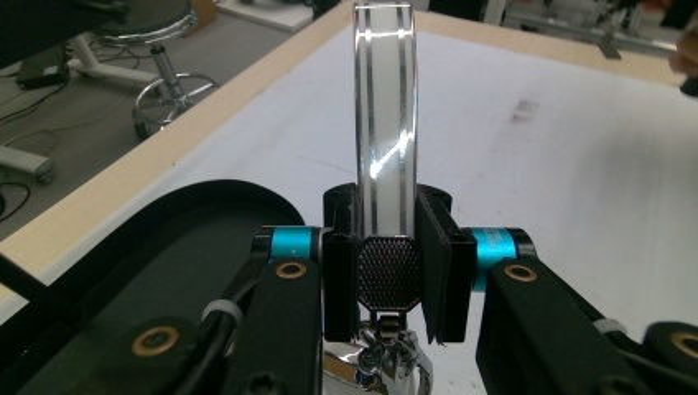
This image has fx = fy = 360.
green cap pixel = No green cap in view
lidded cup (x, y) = No lidded cup visible
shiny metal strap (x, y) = (382, 107)
